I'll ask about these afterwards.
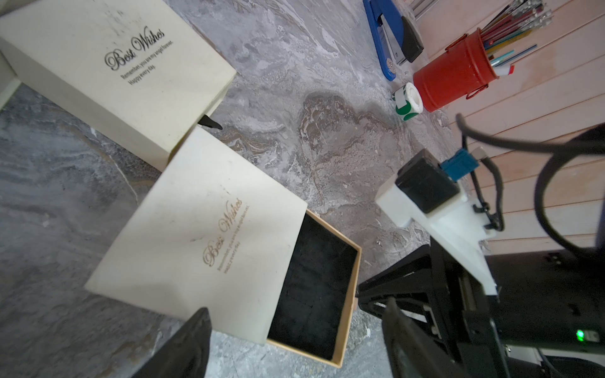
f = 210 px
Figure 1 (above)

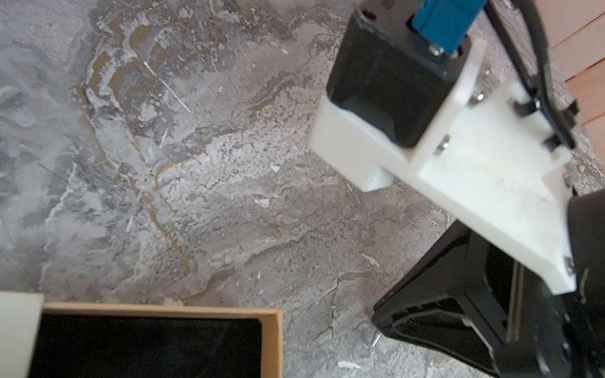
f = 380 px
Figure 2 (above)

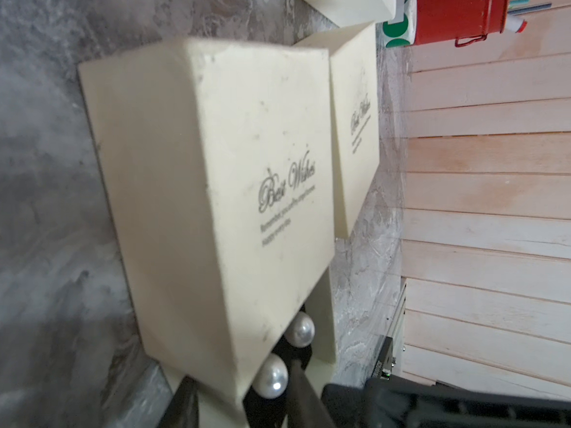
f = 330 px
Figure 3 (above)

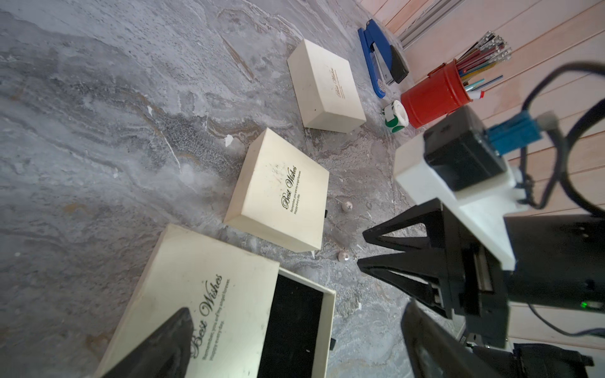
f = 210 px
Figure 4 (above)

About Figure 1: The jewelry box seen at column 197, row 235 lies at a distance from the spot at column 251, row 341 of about six centimetres.
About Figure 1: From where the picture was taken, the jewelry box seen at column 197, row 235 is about eleven centimetres away.
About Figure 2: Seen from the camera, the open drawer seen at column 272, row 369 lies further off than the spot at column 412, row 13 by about four centimetres.
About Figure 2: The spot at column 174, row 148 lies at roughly eighteen centimetres from the camera.
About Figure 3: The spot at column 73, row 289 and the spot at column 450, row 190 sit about seventy centimetres from each other.
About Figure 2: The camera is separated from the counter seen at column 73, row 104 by seventeen centimetres.
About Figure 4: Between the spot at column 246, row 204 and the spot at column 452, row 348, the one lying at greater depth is the spot at column 246, row 204.
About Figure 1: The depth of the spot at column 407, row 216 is thirteen centimetres.
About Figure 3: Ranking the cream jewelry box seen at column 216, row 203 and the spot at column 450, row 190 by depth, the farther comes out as the spot at column 450, row 190.
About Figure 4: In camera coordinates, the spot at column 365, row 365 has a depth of twenty-three centimetres.
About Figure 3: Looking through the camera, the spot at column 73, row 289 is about seven centimetres away.
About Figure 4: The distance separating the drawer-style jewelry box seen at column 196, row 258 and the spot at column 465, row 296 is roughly seventeen centimetres.
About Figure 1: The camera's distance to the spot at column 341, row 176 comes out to twenty-five centimetres.
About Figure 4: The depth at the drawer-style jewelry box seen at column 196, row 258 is twelve centimetres.
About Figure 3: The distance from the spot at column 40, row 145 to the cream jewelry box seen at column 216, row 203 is four centimetres.
